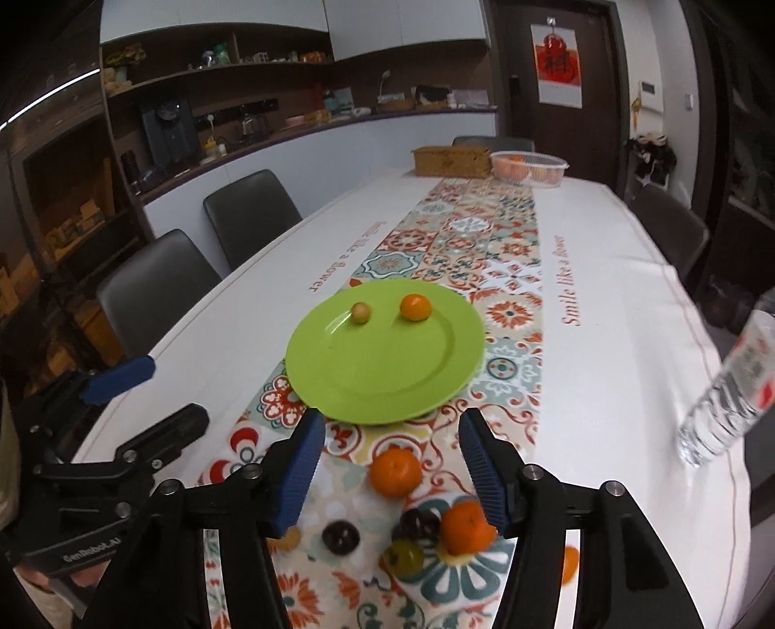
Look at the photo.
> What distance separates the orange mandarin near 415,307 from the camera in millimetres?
Around 345 millimetres
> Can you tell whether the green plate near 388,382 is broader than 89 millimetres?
Yes
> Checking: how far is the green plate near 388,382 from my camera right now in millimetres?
Around 293 millimetres
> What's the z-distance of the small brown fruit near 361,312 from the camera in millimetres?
Around 354 millimetres
